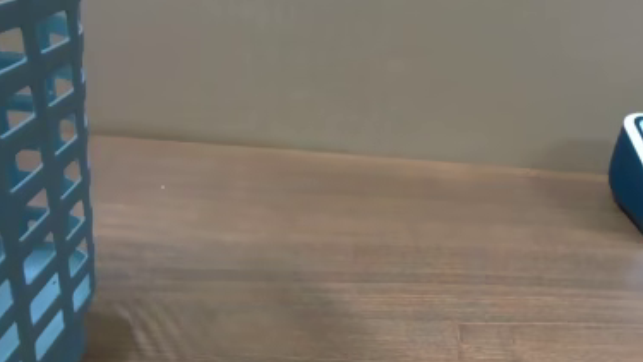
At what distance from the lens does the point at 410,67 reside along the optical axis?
0.585 metres

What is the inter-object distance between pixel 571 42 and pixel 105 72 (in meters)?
0.485

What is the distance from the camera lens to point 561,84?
0.573 metres

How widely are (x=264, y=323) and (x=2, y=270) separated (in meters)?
0.169

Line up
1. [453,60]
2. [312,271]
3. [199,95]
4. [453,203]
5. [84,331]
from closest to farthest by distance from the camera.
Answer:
[84,331] → [312,271] → [453,203] → [453,60] → [199,95]

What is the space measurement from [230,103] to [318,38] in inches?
4.73

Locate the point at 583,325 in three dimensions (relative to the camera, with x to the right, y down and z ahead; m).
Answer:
(0.189, 0.104, 0.373)

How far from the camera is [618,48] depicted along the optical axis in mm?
549

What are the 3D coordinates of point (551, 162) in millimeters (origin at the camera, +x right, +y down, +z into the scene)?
(264, -23, 614)

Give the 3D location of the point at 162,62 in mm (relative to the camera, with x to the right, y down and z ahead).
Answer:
(-161, -120, 614)

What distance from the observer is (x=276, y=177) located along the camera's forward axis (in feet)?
1.869

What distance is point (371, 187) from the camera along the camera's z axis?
1.829 feet

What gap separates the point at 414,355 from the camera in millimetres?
347

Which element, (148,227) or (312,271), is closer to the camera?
(312,271)

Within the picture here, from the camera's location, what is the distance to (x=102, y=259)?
0.439 meters

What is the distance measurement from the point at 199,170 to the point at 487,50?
316mm

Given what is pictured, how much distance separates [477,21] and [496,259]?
0.251 m

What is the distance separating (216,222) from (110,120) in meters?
0.234

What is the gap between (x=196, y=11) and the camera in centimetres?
58.4

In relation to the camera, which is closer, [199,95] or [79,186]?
[79,186]

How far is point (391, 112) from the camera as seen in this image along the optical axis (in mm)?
609

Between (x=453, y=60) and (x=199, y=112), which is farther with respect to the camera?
(x=199, y=112)

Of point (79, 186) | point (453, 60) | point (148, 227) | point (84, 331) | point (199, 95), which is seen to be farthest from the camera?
point (199, 95)
